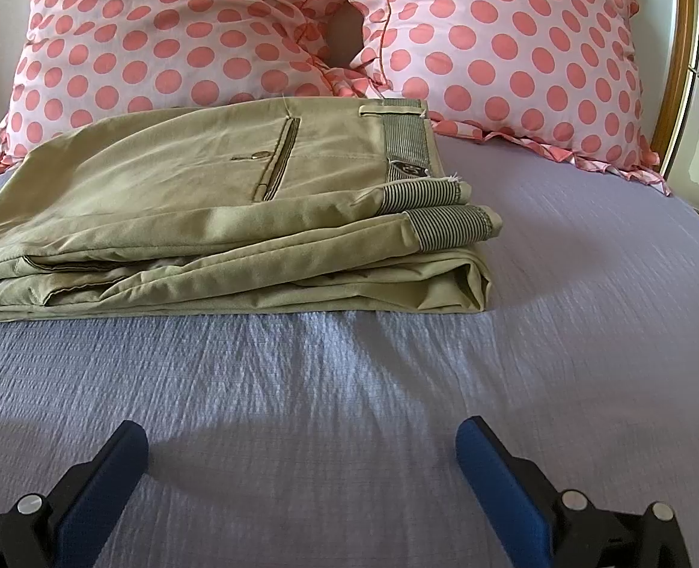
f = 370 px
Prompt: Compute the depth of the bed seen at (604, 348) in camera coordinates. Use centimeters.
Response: Around 15.2 centimeters.

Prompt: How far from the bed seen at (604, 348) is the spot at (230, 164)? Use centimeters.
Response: Around 23.1 centimeters.

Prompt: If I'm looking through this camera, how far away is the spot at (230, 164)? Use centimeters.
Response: Around 20.7 centimeters.

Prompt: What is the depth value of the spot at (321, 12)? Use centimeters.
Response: Around 40.6 centimeters.

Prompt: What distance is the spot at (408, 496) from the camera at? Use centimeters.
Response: Around 10.0 centimeters.

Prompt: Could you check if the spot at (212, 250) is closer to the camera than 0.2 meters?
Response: Yes.

